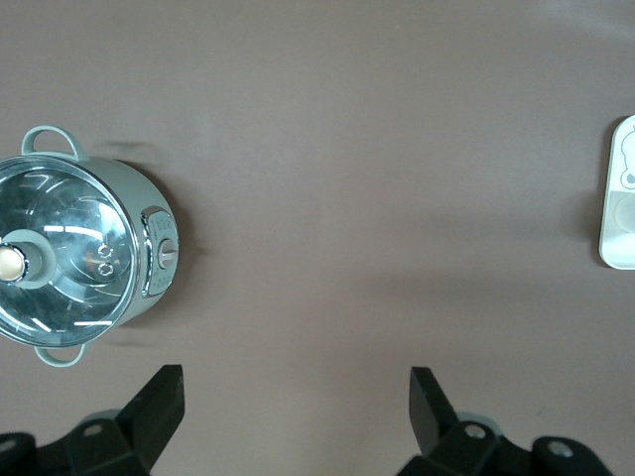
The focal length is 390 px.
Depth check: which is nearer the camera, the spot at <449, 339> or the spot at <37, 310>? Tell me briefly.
The spot at <37, 310> is the nearer one.

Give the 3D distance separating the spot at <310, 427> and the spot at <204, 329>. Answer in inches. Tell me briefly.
Around 9.3 inches.

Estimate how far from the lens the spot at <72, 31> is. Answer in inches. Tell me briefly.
22.0 inches, roughly.

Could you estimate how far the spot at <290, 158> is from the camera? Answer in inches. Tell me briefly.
Close to 22.5 inches.

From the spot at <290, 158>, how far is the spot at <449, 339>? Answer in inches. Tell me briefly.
~14.7 inches

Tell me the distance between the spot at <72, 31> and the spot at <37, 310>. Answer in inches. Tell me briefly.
That's roughly 15.9 inches.

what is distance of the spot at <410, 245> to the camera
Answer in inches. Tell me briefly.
22.9 inches from the camera.

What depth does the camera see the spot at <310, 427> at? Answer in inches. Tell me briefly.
24.9 inches, roughly.

